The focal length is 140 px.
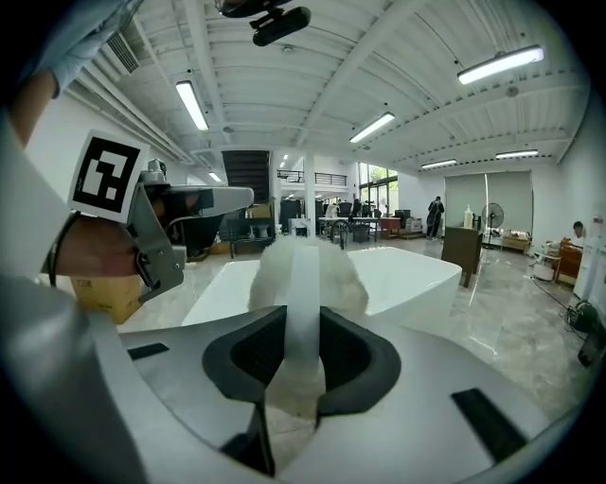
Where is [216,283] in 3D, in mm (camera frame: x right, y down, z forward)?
(-474, 244, 686)

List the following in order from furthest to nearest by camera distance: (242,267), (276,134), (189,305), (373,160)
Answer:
(373,160)
(276,134)
(189,305)
(242,267)

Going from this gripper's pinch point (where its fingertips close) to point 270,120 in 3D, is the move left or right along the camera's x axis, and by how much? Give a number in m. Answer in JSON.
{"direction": "left", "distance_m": 0.701}

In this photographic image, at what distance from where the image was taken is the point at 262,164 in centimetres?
407.6

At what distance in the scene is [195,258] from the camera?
2.834m

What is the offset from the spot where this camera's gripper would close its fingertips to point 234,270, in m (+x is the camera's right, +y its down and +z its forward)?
(-0.449, 0.162, 0.765)

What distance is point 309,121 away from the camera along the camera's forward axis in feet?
7.899

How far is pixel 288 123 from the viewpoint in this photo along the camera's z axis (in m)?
2.625

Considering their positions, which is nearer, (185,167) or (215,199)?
(215,199)

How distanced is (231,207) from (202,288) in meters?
2.124

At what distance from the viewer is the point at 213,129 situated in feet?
7.949

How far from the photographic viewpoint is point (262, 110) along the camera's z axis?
6.899ft

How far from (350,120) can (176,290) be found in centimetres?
430.5

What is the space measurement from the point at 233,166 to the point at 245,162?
406mm

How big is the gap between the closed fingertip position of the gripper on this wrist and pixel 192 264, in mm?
3562

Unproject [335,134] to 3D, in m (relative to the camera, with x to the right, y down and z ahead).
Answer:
(0.766, -2.526, 3.023)

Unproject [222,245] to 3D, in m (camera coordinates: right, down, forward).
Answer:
(-2.119, 0.189, 3.408)

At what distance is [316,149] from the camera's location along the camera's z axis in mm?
3591

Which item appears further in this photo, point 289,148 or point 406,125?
point 289,148

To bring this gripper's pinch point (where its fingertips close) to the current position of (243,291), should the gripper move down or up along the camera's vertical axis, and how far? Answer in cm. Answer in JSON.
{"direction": "down", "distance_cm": 20.2}

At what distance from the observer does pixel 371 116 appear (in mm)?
2205

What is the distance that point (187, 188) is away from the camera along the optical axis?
0.133m

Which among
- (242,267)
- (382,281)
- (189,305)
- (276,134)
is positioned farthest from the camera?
(276,134)

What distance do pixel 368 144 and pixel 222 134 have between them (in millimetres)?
3739

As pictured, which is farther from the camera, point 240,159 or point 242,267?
point 240,159

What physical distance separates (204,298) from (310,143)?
13.566 feet

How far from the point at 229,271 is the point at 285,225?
303.9 centimetres
